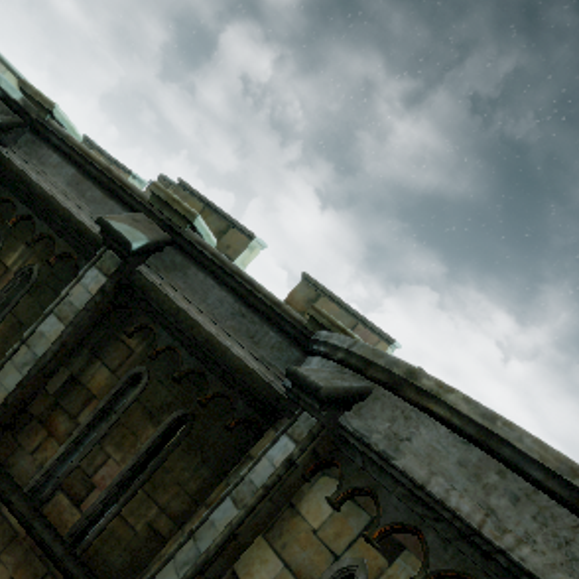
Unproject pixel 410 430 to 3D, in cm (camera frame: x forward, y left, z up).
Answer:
(556, -105, -128)

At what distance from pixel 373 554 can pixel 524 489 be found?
1.37 meters

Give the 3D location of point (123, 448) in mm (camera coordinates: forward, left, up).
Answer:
(8490, 2365, -2271)

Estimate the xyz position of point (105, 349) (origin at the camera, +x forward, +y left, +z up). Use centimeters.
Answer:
(913, 275, -94)

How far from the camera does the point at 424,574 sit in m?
4.82

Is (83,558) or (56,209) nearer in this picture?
(83,558)

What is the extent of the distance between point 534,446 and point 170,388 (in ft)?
17.3

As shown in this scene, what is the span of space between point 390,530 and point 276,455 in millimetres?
1566

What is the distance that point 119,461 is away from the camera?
842cm

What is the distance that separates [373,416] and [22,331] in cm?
616

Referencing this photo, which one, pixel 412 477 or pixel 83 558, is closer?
pixel 412 477

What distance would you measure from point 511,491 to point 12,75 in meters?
18.8

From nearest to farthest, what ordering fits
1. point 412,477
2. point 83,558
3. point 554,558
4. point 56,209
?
point 554,558
point 412,477
point 83,558
point 56,209

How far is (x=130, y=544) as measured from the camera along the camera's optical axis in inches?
313

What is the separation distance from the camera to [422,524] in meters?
5.11

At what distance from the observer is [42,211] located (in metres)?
10.1

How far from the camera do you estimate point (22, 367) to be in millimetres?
8792

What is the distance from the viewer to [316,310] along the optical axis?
8326 mm

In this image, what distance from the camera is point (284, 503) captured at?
20.2 feet

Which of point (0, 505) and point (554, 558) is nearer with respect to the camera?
point (554, 558)

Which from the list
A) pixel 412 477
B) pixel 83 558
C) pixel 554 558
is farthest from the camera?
pixel 83 558

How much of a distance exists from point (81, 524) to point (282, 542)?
3740 millimetres

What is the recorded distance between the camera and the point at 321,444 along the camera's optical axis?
20.5 feet
